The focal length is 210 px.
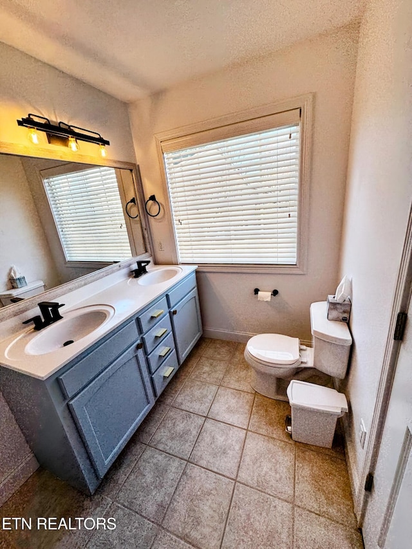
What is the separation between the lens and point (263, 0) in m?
1.11

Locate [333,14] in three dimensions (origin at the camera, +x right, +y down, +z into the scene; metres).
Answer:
(0.74, -1.50, 1.23)

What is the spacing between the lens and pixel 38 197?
137cm

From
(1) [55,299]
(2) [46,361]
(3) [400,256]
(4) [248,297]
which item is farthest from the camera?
(4) [248,297]

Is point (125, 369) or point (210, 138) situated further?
point (210, 138)

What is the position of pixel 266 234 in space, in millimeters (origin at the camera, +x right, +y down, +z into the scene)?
(545, -357, 1903)

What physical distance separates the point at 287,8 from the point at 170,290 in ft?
6.03

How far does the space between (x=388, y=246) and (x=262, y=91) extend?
4.94ft

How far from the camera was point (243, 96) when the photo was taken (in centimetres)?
163

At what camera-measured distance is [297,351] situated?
1.56m

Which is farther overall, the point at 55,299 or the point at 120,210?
the point at 120,210

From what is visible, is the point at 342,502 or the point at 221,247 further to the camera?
the point at 221,247

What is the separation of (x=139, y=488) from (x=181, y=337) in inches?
38.3

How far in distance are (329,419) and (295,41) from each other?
2.41 meters

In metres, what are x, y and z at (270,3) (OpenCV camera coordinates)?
(0.34, -1.44, 1.13)

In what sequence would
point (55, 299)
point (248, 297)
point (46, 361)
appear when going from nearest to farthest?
point (46, 361) < point (55, 299) < point (248, 297)

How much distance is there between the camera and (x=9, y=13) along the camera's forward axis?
104 cm

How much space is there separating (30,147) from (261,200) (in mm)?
1635

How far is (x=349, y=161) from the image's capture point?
1.46 metres

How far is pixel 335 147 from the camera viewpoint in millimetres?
1512

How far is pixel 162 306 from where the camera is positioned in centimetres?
162

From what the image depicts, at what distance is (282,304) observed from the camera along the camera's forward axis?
2.03 m

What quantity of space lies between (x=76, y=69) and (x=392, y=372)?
8.07ft
